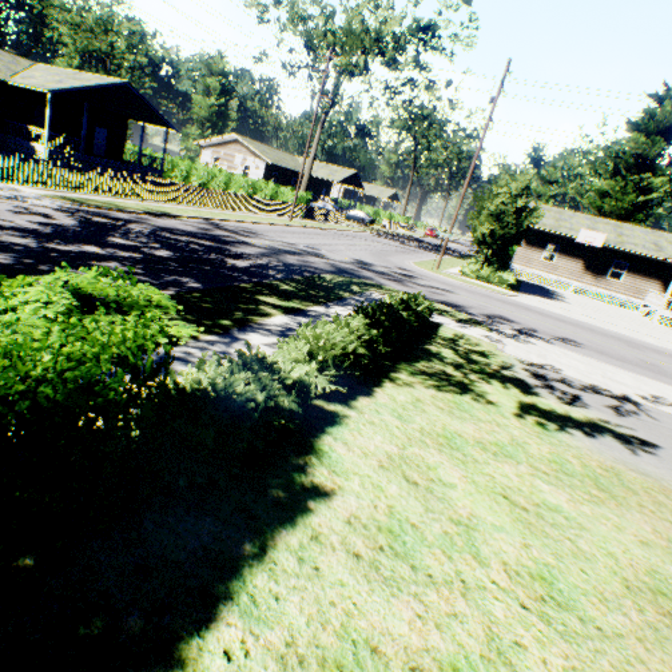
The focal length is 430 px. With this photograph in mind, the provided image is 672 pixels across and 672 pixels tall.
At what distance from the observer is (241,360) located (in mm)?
5345

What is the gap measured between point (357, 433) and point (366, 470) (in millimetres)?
796

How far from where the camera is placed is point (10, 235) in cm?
992

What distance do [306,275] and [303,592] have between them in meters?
11.9

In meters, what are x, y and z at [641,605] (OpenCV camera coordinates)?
(2.94, 2.60, 4.47)

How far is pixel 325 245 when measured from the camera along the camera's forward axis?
24864 mm

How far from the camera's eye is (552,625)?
3.90m

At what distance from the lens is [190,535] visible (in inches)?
141

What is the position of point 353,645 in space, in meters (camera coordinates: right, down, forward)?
(0.11, 2.21, 3.17)

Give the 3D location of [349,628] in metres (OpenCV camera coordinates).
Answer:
(0.09, 2.16, 3.28)

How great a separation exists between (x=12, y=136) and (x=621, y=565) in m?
37.7

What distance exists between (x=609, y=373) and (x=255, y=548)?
1282 centimetres

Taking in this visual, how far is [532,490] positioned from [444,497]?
1.49 m

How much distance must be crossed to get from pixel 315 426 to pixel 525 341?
10.7 metres

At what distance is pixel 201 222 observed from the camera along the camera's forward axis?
2055 centimetres

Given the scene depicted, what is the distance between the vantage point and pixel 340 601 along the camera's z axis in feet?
11.4

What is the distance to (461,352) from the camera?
11.2m

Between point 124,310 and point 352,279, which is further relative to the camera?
point 352,279

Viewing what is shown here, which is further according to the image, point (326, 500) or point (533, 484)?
point (533, 484)

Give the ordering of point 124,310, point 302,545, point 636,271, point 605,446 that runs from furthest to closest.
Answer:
point 636,271 > point 605,446 > point 302,545 > point 124,310

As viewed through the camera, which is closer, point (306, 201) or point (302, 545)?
point (302, 545)

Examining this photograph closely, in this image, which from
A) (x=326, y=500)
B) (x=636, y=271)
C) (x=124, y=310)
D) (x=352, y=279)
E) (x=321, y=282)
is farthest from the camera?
(x=636, y=271)

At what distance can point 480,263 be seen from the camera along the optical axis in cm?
2851
